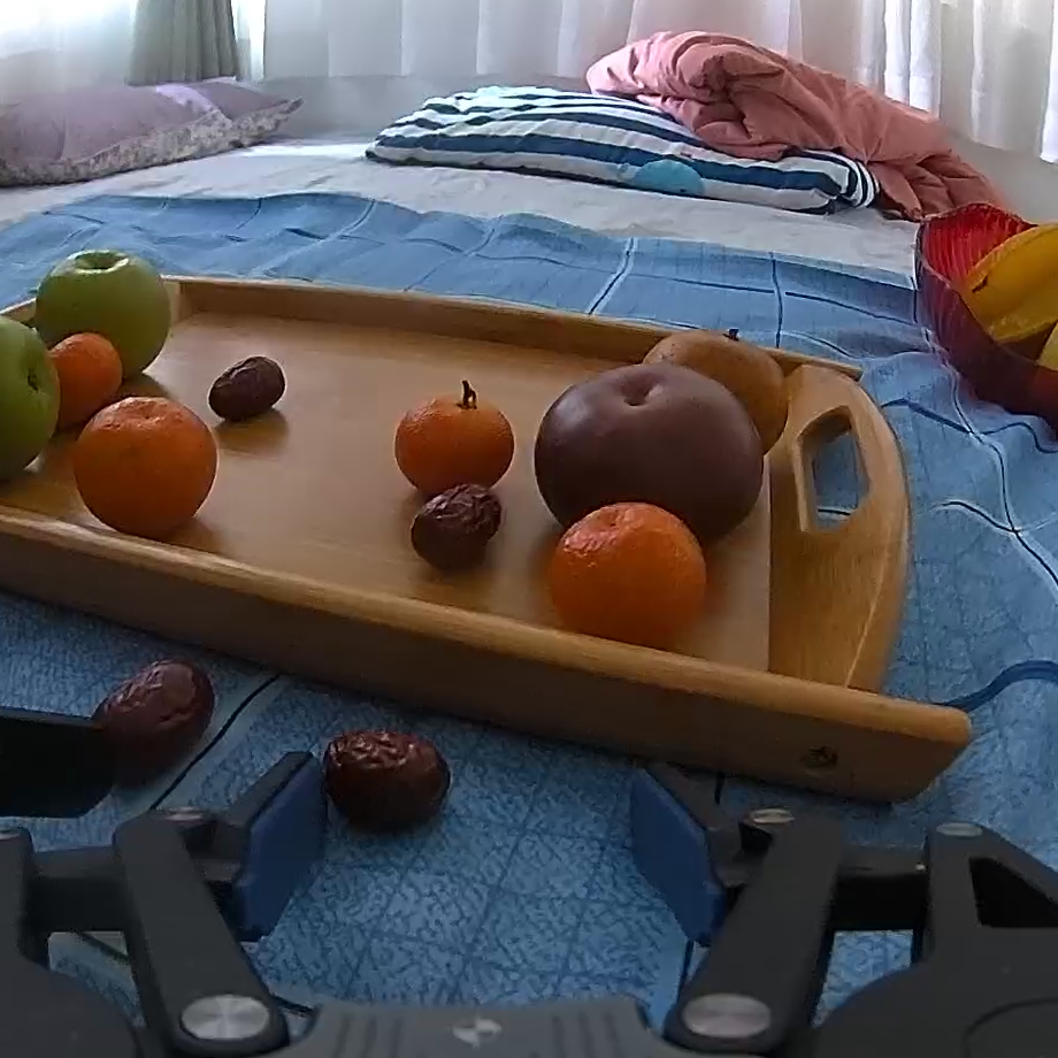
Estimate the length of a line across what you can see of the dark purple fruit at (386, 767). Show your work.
Physical size: about 2.0 cm
Edges: (386, 730), (386, 830)
Apparent size = 830 - 730 = 100 px
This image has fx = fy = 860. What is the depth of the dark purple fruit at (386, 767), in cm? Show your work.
Depth = focal length * physical size / apparent size = 860 * 2.0 / 100 = 17.2 cm
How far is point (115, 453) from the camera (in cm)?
22.6
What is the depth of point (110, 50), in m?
1.454
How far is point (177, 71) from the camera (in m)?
1.512
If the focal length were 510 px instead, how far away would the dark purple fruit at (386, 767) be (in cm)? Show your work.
Depth = focal length * physical size / apparent size = 510 * 2.0 / 100 = 10.2 cm
